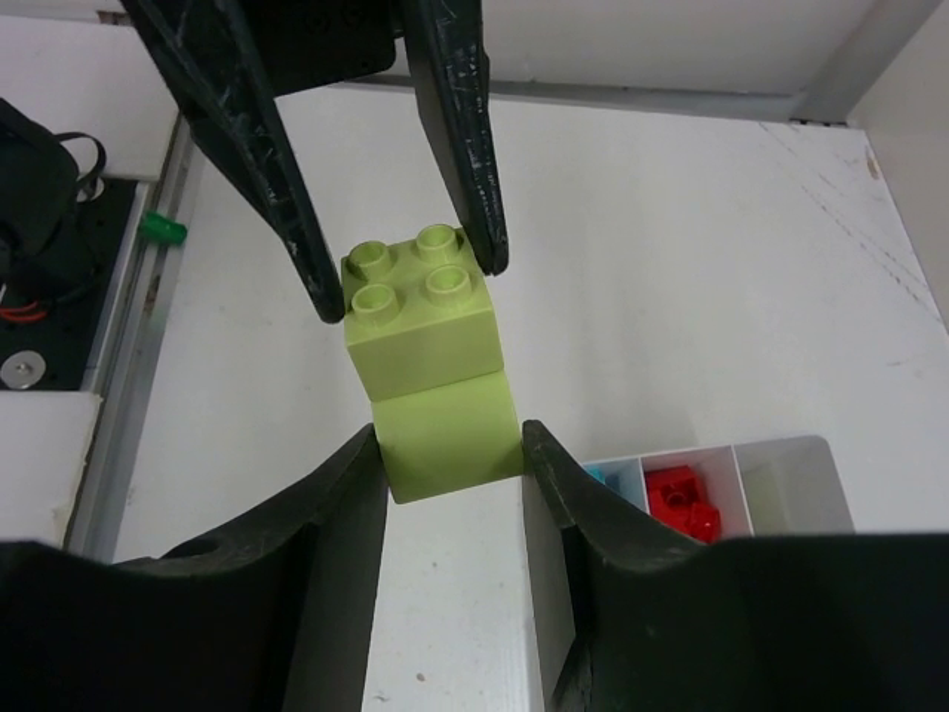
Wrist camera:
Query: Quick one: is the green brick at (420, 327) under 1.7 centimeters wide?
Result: nope
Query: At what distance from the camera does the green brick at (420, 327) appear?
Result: The depth is 12.1 centimeters.
